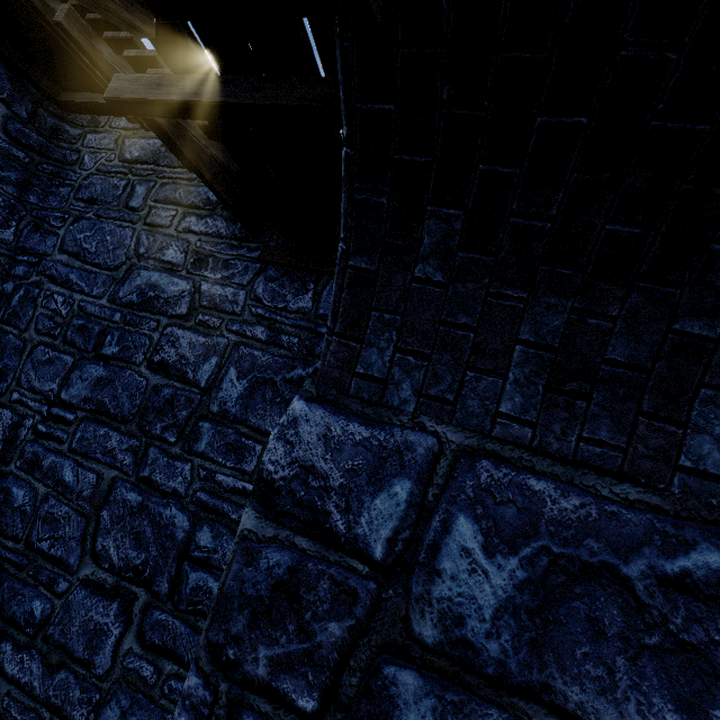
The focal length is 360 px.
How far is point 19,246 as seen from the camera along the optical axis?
507cm

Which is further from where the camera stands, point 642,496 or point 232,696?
point 232,696

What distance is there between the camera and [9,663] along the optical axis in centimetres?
357

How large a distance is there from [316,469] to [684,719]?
5.14 feet

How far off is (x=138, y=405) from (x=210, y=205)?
8.31ft

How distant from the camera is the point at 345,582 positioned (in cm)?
157

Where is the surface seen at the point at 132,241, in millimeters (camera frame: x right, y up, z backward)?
(-2914, 1518, -4605)

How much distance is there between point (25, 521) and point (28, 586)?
2.16 ft

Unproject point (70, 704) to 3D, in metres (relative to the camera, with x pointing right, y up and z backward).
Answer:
(-2.68, -3.19, -3.33)

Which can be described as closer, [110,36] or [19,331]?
[110,36]

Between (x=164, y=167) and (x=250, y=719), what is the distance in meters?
5.67

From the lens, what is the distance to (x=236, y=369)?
380cm

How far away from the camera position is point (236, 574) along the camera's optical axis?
1.70m

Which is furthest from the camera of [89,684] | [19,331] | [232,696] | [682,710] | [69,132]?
[69,132]

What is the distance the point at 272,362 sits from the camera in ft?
12.2

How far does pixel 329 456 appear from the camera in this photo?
1721 millimetres

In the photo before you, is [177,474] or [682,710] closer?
[682,710]

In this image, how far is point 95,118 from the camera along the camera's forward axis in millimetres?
5402

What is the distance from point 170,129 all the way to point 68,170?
3.82m

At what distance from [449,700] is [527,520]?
74cm

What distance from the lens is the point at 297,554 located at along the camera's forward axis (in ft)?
5.39

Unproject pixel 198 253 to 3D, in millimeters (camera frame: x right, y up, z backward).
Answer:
(-1932, 1272, -4309)

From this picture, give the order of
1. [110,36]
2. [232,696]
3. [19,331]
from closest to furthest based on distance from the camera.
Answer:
[232,696] → [110,36] → [19,331]
